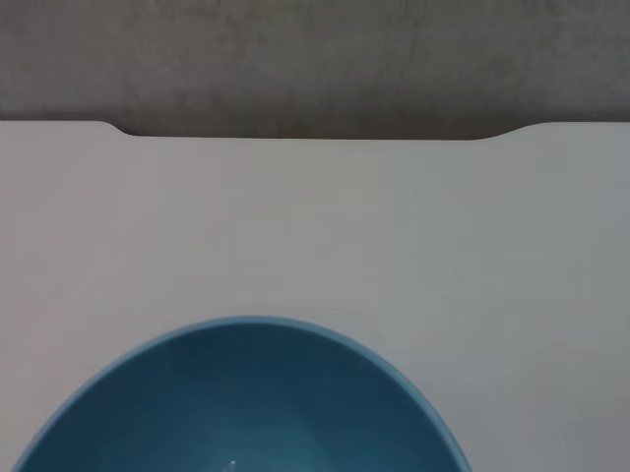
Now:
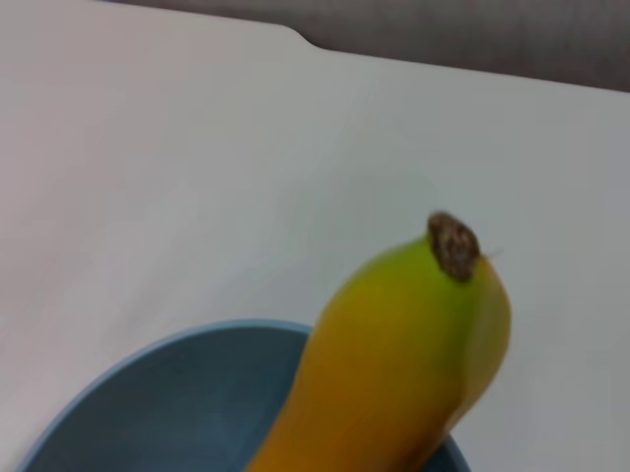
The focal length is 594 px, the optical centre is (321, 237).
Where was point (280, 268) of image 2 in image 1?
[79, 322]
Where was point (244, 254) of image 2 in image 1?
[46, 315]
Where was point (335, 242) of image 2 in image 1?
[132, 291]
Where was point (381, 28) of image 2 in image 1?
[184, 114]
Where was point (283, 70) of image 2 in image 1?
[96, 158]
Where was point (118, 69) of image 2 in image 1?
out of view
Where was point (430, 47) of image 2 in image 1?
[228, 126]
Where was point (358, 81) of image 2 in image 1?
[164, 158]
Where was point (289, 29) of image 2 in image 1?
[105, 123]
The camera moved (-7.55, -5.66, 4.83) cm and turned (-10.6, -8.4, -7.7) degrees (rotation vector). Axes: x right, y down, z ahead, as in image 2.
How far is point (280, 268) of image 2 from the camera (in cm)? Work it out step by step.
Same point in image 1: (79, 322)
Lens distortion: small
Without the rotation = (79, 322) rotated by (10.6, 8.4, 7.7) degrees = (175, 185)
Shift in x = 175 - 280 = -105 px
Pixels from centre = 175 - 321 = -146 px
Depth = (focal length * move right - pixels from centre * move ahead) / shift = (594 * (-7.55) - (-146) * 4.83) / (-105) = (-4484.7 - (-705.18)) / (-105) = -3779.52 / (-105) = 36.0 cm
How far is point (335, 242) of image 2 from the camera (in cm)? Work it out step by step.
Same point in image 1: (132, 291)
Lens distortion: small
Without the rotation = (132, 291) rotated by (10.6, 8.4, 7.7) degrees = (226, 162)
Shift in x = 226 - 335 = -109 px
Pixels from centre = 226 - 321 = -95 px
Depth = (focal length * move right - pixels from centre * move ahead) / shift = (594 * (-7.55) - (-95) * 4.83) / (-109) = (-4484.7 - (-458.85)) / (-109) = -4025.85 / (-109) = 36.9 cm
